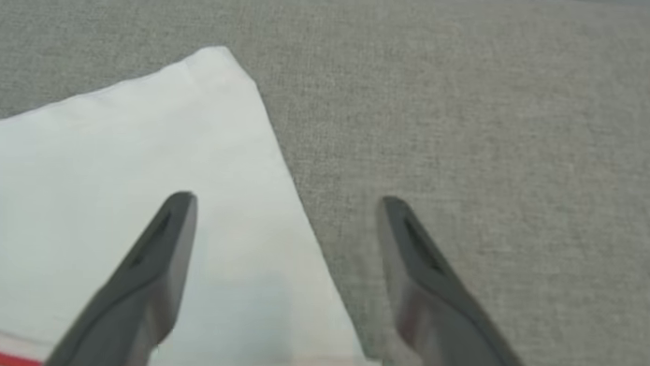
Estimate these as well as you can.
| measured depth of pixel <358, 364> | 5 inches. |
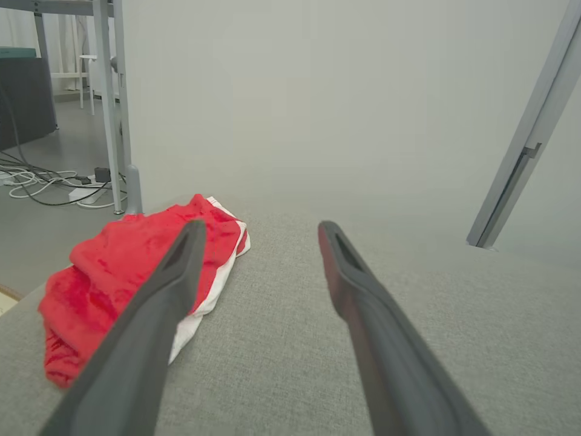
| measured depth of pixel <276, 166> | 31 inches. |
